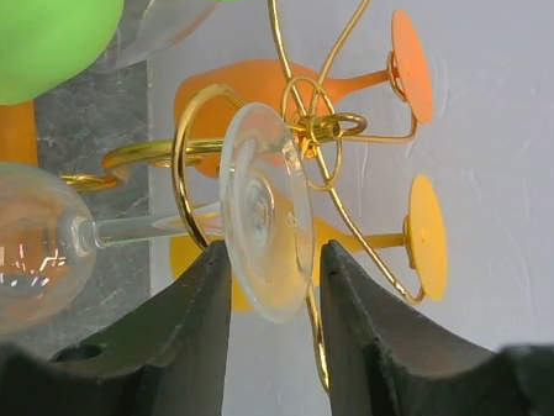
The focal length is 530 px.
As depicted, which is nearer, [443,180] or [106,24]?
[106,24]

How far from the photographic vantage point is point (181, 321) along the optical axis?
0.292ft

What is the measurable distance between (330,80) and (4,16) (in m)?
0.21

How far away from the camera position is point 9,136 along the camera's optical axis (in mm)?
444

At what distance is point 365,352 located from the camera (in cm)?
7.4

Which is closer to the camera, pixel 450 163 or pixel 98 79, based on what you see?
pixel 450 163

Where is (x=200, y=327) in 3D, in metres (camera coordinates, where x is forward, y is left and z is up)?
(0.090, 0.013, -0.020)

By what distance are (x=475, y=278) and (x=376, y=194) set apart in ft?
0.38

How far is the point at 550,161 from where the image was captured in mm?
429

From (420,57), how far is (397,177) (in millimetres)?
155

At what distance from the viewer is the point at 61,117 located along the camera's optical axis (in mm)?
513

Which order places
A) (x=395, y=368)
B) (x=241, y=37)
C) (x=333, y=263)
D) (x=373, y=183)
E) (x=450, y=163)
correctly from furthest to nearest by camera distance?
(x=241, y=37) > (x=373, y=183) > (x=450, y=163) > (x=333, y=263) > (x=395, y=368)

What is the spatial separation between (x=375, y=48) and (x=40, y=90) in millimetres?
340

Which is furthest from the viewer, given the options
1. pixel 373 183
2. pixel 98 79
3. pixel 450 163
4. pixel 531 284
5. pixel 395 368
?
pixel 98 79

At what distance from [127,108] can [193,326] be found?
0.54 meters

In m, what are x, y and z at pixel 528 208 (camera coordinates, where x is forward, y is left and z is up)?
(0.436, -0.207, 0.000)

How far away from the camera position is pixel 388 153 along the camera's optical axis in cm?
50.4

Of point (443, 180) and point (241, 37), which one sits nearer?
point (443, 180)

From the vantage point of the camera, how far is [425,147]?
0.48 m

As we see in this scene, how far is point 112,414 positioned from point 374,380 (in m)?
0.03

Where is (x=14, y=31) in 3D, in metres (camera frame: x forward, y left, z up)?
(0.228, 0.114, 0.077)

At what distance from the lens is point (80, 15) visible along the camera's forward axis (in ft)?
0.75

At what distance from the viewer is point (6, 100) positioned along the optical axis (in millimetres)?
276
